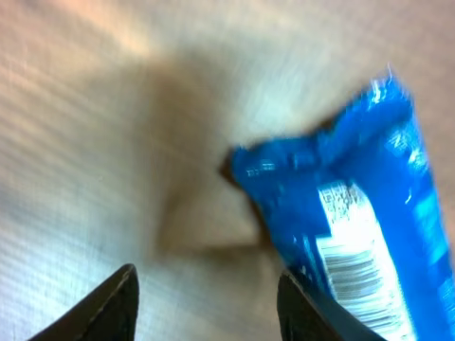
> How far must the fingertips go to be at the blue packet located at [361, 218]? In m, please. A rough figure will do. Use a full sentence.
The gap between the jaw tips and the blue packet located at [361, 218] is about 0.05 m.
